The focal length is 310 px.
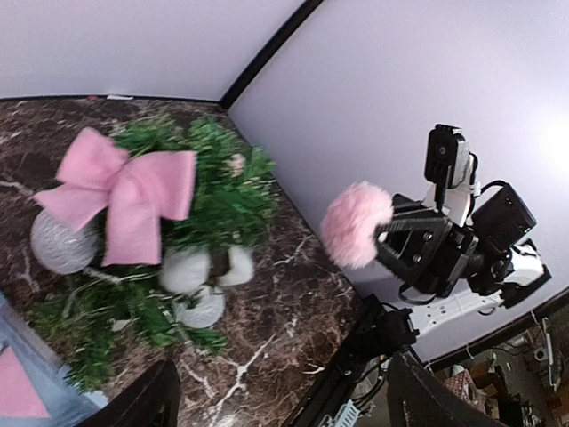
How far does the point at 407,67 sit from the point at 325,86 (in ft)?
0.736

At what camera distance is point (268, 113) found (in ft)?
2.858

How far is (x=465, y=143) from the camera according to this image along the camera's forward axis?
0.225 m

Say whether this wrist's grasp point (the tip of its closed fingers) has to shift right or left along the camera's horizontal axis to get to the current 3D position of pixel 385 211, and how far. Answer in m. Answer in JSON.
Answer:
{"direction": "right", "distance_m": 0.079}

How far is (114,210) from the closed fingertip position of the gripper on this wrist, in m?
0.130

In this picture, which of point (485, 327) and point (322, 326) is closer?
point (322, 326)

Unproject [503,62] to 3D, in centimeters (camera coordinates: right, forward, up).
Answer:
(51.7, 50.0, 34.6)

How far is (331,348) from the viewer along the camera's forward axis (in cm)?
57.3

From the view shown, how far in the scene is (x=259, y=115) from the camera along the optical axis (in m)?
0.888

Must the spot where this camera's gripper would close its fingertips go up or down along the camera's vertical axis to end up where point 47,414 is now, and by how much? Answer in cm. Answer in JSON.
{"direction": "down", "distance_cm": 15.6}

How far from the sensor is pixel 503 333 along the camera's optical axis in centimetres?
60.3

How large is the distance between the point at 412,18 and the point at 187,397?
885mm

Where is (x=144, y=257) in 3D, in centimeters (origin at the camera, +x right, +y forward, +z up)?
(-7.2, 15.4, -2.3)

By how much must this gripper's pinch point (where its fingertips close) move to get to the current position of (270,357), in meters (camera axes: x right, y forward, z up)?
(-0.013, 0.377, -0.182)

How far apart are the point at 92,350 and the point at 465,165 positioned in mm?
368

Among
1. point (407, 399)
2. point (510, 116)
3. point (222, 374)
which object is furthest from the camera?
point (510, 116)

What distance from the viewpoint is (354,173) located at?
2.519 ft

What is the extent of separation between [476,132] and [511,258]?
1.224 feet

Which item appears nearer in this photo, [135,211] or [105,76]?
[135,211]

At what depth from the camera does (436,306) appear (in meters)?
0.524

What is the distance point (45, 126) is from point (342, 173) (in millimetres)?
690

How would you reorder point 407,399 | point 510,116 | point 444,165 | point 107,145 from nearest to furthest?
1. point 407,399
2. point 107,145
3. point 444,165
4. point 510,116

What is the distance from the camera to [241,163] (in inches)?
7.97

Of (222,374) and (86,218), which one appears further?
(222,374)

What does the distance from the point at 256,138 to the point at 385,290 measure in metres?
0.582

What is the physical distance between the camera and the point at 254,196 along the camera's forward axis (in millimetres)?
210

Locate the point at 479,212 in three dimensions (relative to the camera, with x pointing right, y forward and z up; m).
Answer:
(0.220, 0.281, 0.003)
